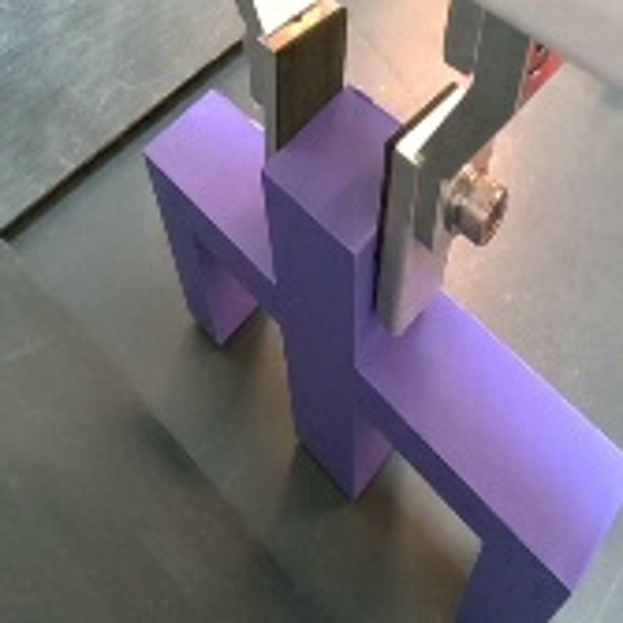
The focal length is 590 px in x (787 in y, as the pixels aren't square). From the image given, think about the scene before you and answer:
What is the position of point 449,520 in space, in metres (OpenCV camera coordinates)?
(0.049, 0.055, 0.202)

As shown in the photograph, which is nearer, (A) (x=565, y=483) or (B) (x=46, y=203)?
(A) (x=565, y=483)

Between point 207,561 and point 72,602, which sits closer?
point 72,602

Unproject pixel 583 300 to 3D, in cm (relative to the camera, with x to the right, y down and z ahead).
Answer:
(11.5, -0.3, 24.6)

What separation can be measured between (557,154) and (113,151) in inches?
8.70

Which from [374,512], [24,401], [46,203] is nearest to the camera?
[24,401]

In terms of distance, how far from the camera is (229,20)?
0.327 meters

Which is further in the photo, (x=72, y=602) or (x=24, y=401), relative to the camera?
(x=24, y=401)

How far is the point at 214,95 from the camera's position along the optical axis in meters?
0.218

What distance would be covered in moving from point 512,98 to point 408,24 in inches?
10.41

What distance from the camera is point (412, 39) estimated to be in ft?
1.107

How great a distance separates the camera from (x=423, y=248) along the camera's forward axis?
0.138m

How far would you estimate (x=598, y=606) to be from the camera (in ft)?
0.612

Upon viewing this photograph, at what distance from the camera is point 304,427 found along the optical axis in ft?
0.701

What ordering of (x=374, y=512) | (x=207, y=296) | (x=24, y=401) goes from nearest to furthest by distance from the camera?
(x=24, y=401), (x=374, y=512), (x=207, y=296)

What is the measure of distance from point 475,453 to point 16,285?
0.612 ft

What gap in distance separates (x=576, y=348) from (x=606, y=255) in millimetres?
44

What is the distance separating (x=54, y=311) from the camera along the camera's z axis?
23.8cm

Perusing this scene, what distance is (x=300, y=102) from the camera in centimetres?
15.1

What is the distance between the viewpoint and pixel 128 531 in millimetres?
159

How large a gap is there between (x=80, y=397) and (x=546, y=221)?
0.205m

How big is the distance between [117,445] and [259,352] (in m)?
0.069

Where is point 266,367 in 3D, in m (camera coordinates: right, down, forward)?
(-0.018, 0.017, 0.236)
